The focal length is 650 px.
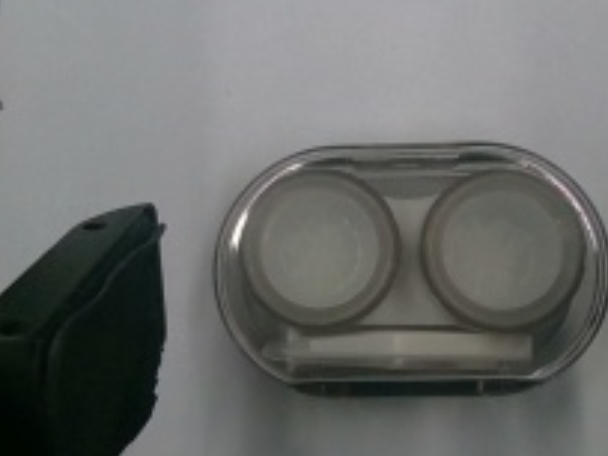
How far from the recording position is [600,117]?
0.121m

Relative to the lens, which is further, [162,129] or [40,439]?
[162,129]

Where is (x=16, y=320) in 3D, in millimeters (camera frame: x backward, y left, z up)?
(-66, 28, -9)

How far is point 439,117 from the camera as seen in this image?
0.124 meters

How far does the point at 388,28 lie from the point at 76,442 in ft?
0.310

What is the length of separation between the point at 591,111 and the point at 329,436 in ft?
0.260

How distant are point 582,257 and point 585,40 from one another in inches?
1.90

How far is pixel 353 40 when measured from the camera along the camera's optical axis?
0.128 m

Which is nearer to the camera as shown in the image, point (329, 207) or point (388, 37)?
point (329, 207)

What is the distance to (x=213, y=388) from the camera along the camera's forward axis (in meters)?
0.125

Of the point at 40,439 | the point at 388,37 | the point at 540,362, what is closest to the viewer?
the point at 40,439

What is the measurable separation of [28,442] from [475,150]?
7.7 centimetres

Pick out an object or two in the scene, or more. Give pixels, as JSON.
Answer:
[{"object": "small clear oval case", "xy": [412, 269]}]

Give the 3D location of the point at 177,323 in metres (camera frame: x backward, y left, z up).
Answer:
(-0.127, 0.024, -0.018)

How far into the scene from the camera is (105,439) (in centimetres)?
7.7

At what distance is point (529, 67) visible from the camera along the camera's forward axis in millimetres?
123

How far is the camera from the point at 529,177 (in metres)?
0.104

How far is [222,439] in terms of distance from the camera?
124 mm
